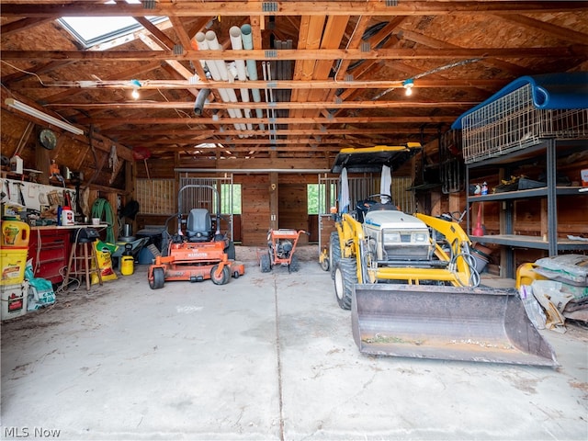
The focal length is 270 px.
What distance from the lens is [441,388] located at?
163 cm

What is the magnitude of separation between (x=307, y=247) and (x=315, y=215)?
207 cm

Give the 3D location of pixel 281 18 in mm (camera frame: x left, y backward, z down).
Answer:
(149, -3238, -2423)

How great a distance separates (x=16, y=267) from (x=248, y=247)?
20.1 feet

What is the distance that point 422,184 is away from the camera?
598cm

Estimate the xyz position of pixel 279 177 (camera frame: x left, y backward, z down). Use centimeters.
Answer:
(50, -941, -149)

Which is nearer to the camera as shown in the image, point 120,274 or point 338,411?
point 338,411

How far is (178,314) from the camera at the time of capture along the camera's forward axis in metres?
2.91

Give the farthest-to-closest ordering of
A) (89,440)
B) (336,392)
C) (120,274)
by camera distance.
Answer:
1. (120,274)
2. (336,392)
3. (89,440)

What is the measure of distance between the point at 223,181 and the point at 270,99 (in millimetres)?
4665

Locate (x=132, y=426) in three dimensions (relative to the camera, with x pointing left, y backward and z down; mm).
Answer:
(800, -1337, 1023)

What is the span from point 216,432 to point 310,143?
19.8 feet

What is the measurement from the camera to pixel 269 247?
18.3ft

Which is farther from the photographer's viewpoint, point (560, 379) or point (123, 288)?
point (123, 288)

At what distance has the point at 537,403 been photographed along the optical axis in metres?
1.49

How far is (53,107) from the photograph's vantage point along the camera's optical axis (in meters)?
4.17

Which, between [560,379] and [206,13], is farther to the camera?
[206,13]

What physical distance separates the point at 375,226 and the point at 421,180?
12.9ft

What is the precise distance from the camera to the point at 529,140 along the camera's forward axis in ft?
9.39

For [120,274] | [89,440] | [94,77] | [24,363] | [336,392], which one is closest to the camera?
[89,440]

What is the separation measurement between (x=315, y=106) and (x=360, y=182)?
359 centimetres

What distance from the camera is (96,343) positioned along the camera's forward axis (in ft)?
7.38

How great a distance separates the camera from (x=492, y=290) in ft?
6.79
